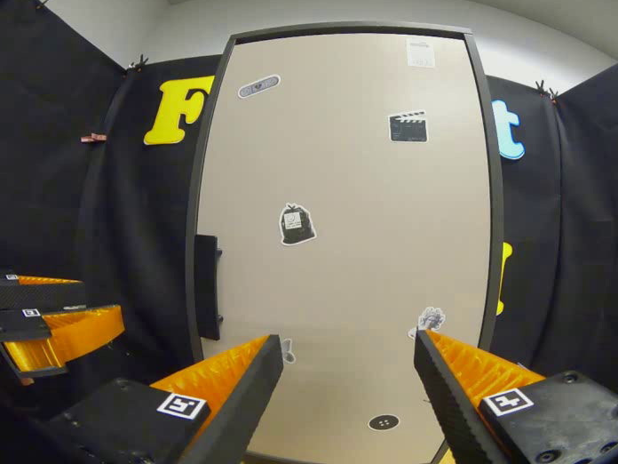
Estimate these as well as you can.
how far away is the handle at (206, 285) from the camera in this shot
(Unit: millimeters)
312
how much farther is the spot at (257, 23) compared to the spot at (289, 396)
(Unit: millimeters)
659
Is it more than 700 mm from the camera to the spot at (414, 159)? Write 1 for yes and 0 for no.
0
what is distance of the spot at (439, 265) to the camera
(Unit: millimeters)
273
